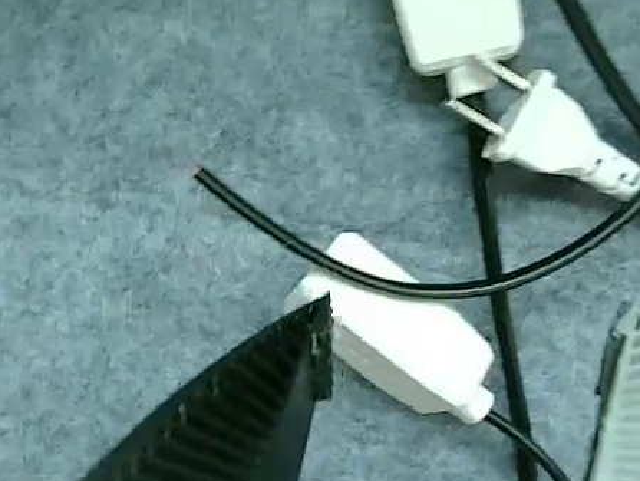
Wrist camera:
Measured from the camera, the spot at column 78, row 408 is 20 centimeters away.
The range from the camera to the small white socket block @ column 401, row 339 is 16 centimeters.
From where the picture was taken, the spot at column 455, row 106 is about 16 centimeters away.
